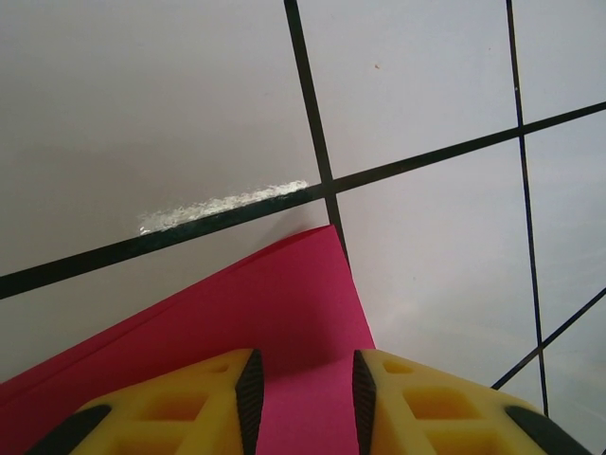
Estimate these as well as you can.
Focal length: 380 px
Which is nearer to the camera, would you say: the spot at <38, 44> or the spot at <541, 351>? Answer in a sentence. Answer: The spot at <38, 44> is closer.
For this image, determine the depth of the spot at <251, 71>. Use centimeters. Tell me briefly. Answer: Somewhere near 8.9cm.
What's the z-distance of the spot at <398, 113> from the camera, in centimeters? Answer in a sentence. Answer: Its depth is about 11.5cm.
Is the spot at <413, 33> more remote from the camera than the spot at <492, 140>? Write 1 for yes and 0 for no. Answer: 0
How far away does the spot at <539, 385> sit from the point where this was shot, in centimeters? Answer in a sentence. Answer: The camera is 17.5cm from the spot at <539, 385>.
